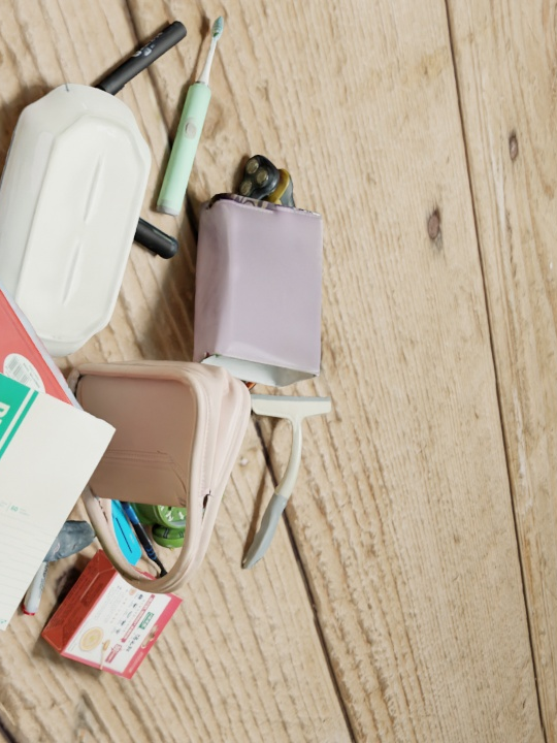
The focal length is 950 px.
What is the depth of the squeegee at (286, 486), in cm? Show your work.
Edges: (260, 394), (251, 568)
Physical size across the line of sight: about 23.3 cm
Size in the image = sqrt((260 - 251)^2 + (568 - 394)^2) = 174 px
Depth = focal length * physical size / size in the image = 950 * 23.3 / 174 = 127.2 cm
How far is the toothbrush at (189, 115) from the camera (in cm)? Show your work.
Edges: (217, 17), (167, 215)
Physical size across the line of sight: about 22.3 cm
Size in the image = sqrt((217 - 167)^2 + (215 - 17)^2) = 204 px
Depth = focal length * physical size / size in the image = 950 * 22.3 / 204 = 103.8 cm
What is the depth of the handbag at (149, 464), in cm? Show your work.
Edges: (159, 361), (159, 594)
Physical size across the line of sight: about 23.4 cm
Size in the image = 594 - 361 = 233 px
Depth = focal length * physical size / size in the image = 950 * 23.4 / 233 = 95.4 cm
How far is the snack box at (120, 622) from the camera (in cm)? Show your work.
Edges: (105, 553), (47, 643)
Physical size across the line of sight: about 12.0 cm
Size in the image = sqrt((105 - 47)^2 + (643 - 553)^2) = 107 px
Depth = focal length * physical size / size in the image = 950 * 12.0 / 107 = 106.5 cm
